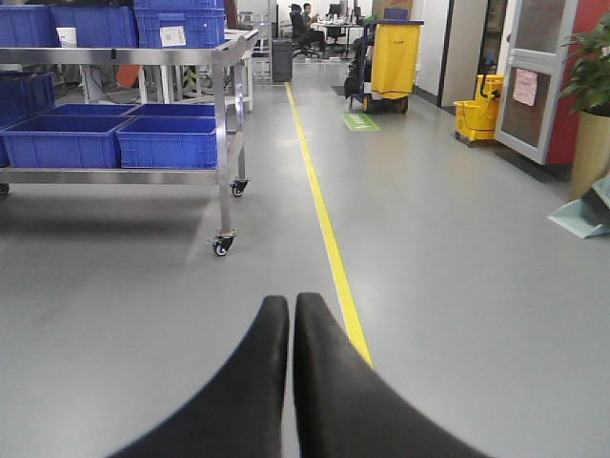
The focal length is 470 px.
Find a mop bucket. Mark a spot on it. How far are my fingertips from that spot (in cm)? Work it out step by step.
Where the fingertips would meet: at (295, 326), depth ≈ 12.0 cm
Mop bucket: at (474, 118), depth ≈ 386.1 cm
Ahead = object depth - fingertip depth = 386.1 - 12.0 = 374.1 cm
Right of the fingertips ≈ 145.9 cm
Down from the fingertips ≈ -75.7 cm
Distance = √(ahead² + right² + down²) = √(374.1² + 145.9² + (-75.7)²) = 408.6 cm
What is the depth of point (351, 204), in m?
2.738
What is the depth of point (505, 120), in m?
3.581
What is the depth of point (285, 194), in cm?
286.0
